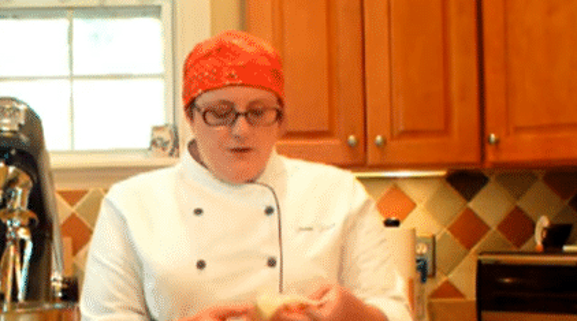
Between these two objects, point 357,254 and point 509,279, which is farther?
point 509,279

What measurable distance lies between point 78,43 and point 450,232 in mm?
1261

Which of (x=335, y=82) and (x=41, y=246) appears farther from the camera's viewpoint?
(x=335, y=82)

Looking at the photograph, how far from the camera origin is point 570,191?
397cm

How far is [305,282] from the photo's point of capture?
225 cm

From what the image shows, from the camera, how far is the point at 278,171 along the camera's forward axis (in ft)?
7.59

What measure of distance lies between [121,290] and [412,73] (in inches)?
62.0

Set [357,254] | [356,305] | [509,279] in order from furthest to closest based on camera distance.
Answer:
[509,279], [357,254], [356,305]

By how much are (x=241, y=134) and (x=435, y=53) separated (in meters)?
1.53

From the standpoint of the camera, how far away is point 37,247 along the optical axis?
2.37m

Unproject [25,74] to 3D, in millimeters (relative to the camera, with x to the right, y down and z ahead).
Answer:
(-803, -263, 3968)

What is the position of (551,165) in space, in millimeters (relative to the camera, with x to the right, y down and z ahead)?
(715, 15, 3615)

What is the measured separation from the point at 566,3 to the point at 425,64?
42cm

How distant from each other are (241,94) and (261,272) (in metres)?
0.33

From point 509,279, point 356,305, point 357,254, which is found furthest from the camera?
point 509,279

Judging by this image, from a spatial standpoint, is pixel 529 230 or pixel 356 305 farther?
pixel 529 230

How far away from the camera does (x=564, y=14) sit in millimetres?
3385

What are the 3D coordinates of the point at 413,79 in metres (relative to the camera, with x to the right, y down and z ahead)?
(0.34, -0.22, 3.58)

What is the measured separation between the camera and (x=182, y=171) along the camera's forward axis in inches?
91.3

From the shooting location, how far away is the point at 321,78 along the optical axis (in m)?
3.57

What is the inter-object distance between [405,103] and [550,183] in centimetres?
64

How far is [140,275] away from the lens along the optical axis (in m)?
2.25

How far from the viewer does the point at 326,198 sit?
2.30 metres
